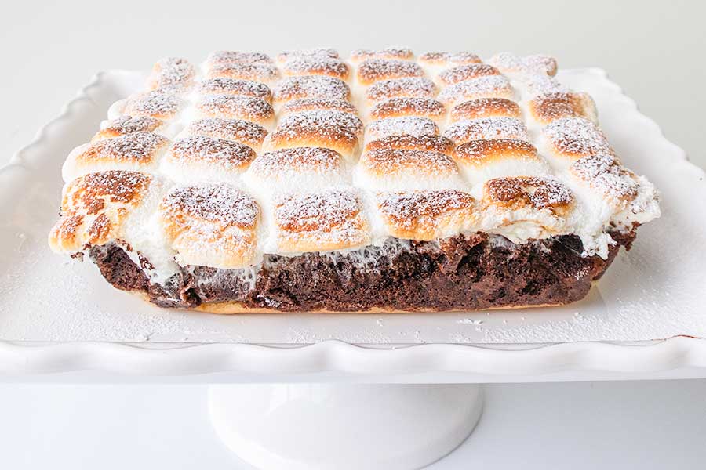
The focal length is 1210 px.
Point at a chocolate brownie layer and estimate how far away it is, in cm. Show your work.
Pixel: (384, 278)
Endpoints: (110, 282), (627, 247)
Size in pixels = sqrt((627 - 110)^2 + (282 - 247)^2) = 518 px
Actual size: about 17.6 cm
Distance = focal length * actual size / size in pixels = 1210 * 17.6 / 518 = 41.1 cm
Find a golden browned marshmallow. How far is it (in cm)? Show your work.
Pixel: (116, 154)
Endpoints: (62, 168), (169, 142)
Size in pixels = sqrt((169 - 62)^2 + (168 - 142)^2) = 110 px
Actual size: about 3.9 cm
Distance = focal length * actual size / size in pixels = 1210 * 3.9 / 110 = 42.9 cm
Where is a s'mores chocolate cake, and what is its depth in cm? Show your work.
Pixel: (350, 184)
Endpoints: (67, 189), (651, 184)
Size in pixels = sqrt((651 - 67)^2 + (189 - 184)^2) = 584 px
Actual size: about 20.0 cm
Distance = focal length * actual size / size in pixels = 1210 * 20.0 / 584 = 41.4 cm
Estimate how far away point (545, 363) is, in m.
0.38
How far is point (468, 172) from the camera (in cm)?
42.2
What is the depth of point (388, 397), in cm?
45.5
